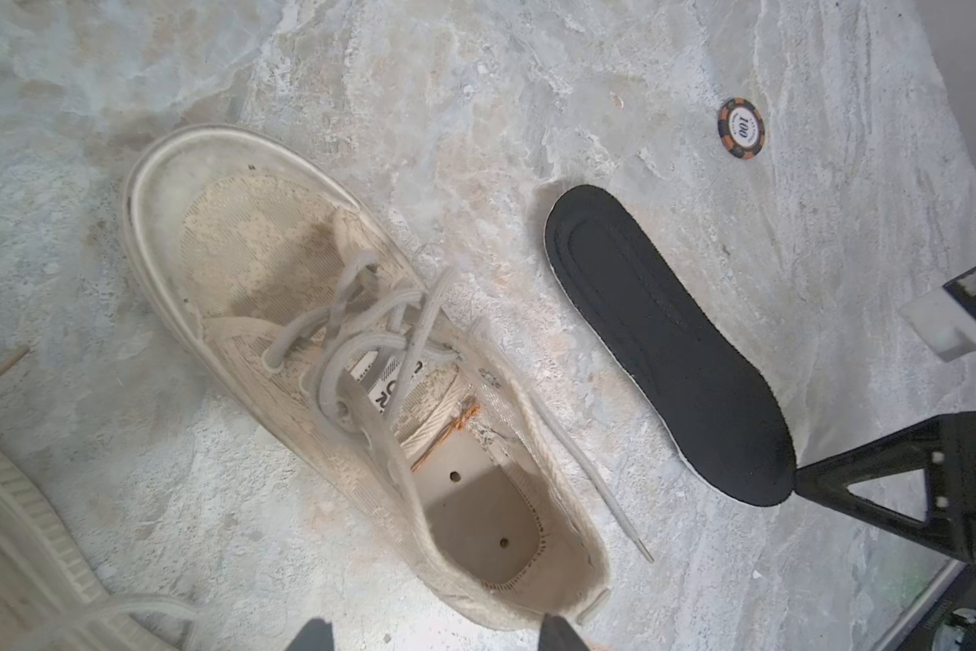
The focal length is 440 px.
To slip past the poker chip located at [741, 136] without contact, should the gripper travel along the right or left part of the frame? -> left
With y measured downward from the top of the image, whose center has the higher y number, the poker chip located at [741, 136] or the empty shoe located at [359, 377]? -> the empty shoe
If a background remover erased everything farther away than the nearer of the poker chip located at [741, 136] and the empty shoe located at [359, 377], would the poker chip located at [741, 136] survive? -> no
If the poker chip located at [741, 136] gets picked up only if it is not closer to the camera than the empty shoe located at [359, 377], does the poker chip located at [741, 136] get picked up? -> yes
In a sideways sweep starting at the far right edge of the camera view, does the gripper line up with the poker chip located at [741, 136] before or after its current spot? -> before
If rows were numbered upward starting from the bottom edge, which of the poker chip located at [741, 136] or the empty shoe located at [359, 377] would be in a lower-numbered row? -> the empty shoe
